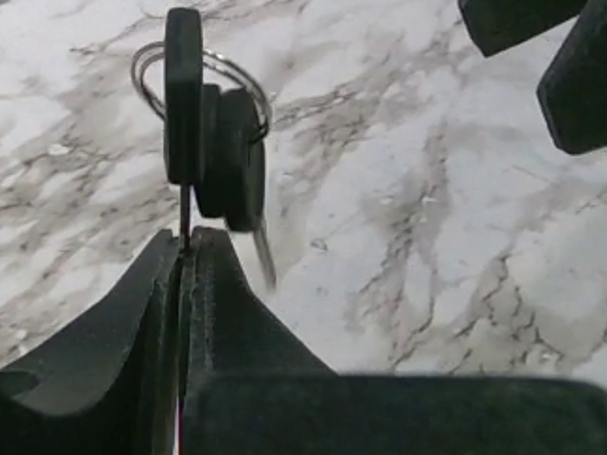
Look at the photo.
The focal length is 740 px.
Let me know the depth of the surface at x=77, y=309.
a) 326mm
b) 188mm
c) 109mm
a
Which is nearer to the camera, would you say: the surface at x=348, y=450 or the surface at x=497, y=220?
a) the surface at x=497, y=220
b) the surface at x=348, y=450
b
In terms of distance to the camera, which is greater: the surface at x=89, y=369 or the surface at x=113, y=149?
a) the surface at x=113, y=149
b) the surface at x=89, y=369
a
